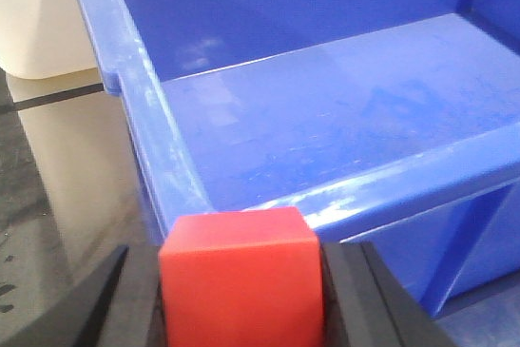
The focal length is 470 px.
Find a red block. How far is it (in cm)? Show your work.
Position in the image: (241, 272)
Edge pixels: (166, 311), (321, 297)
Size in the image = √((321 - 166)² + (311 - 297)²) = 156 px
True size ≈ 3.1 cm
Distance = focal length × true size / size in the image = 470 × 3.1 / 156 = 9.3 cm
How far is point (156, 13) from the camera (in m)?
0.440
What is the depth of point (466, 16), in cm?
58.0
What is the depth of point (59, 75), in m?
0.514
